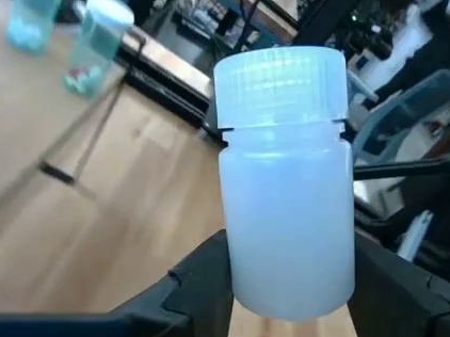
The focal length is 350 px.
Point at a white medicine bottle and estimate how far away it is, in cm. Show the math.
Position in the image: (287, 195)
Endpoints: (278, 47), (296, 320)
Apparent size = sqrt((296 - 278)^2 + (320 - 47)^2) = 274 px
True size: about 6.7 cm
Distance from the camera = focal length * true size / apparent size = 350 * 6.7 / 274 = 8.6 cm
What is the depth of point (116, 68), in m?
0.28
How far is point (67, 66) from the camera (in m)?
0.24
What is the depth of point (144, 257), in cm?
35.7
